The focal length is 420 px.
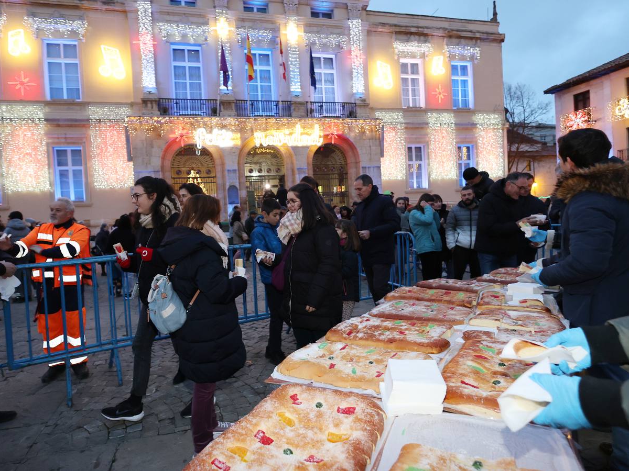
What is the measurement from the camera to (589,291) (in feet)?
8.64

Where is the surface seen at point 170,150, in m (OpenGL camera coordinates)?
(-6.45, 3.80, -18.63)

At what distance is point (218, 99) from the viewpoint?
19106 mm

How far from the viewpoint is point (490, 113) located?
930 inches

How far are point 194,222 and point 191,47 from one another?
1872 cm

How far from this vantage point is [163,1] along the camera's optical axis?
60.6ft

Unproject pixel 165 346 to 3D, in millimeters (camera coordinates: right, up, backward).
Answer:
(-2113, -1570, -5905)

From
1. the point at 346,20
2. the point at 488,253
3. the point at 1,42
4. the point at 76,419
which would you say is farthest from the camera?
the point at 346,20

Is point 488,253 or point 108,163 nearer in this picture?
point 488,253

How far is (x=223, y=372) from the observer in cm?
301

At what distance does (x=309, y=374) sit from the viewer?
2.38m

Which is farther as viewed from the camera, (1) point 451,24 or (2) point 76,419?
(1) point 451,24

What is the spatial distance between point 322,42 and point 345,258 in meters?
18.2

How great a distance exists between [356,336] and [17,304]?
9.42m

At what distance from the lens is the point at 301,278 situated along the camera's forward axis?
3.69m

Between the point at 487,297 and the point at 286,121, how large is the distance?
17.4 meters

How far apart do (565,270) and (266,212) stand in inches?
140

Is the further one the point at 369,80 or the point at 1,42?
the point at 369,80

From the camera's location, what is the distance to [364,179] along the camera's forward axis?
5609 millimetres

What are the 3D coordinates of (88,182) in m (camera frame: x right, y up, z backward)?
(-9.60, 2.24, -17.63)

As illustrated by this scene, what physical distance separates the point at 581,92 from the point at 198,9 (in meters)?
24.9

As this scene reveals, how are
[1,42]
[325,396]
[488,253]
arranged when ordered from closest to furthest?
[325,396]
[488,253]
[1,42]

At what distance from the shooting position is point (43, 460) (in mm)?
3130
